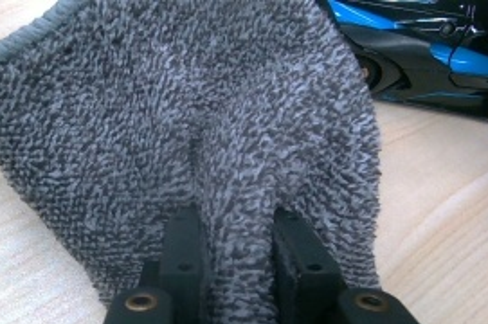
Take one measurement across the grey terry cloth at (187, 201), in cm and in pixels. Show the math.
Real size ≈ 7.9 cm
Edge pixels: (88, 270), (360, 83)
Size in the image = √((360 − 88)² + (270 − 83)²) = 330 px
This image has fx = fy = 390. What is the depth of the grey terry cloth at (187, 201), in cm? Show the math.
Depth = focal length × real size / size in the image = 390 × 7.9 / 330 = 9.3 cm
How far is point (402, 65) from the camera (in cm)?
13.7
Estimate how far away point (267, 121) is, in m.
0.089
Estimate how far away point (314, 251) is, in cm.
7.4
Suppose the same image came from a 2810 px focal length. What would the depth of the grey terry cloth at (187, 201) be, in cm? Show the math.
Depth = focal length × real size / size in the image = 2810 × 7.9 / 330 = 67.3 cm
